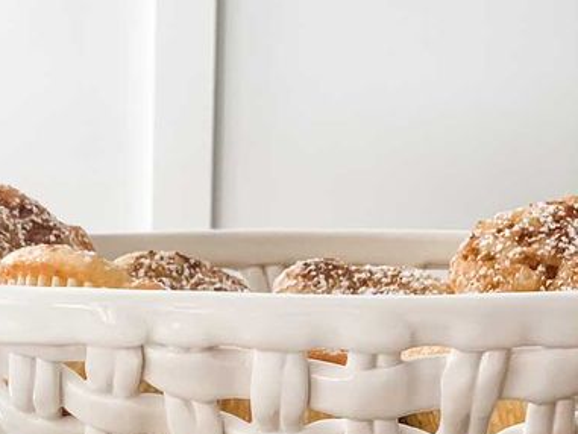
[request] Which would the camera see as farther away: the spot at 442,313 or the golden brown bread roll at 357,279?
[reply] golden brown bread roll at 357,279
[request] Give the depth of the spot at 254,330 relative to the camera. Give it in centimetres. Just the number.
[reply] 78.0
[request] Would you say the spot at 6,360 sits under 40 centimeters away from the camera? Return a boolean.
[reply] False
[request] depth from camera for the spot at 477,328
Give it in centimetres. Just the number.
[reply] 77.6
[request] Next, the distance between the golden brown bread roll at 357,279 and the spot at 6,360. Give it in centimetres. Just the number.
[reply] 17.1
[request] Give me the direct distance from the spot at 254,330 to the spot at 477,328. Give it in centimetres. Just the number.
[reply] 7.5
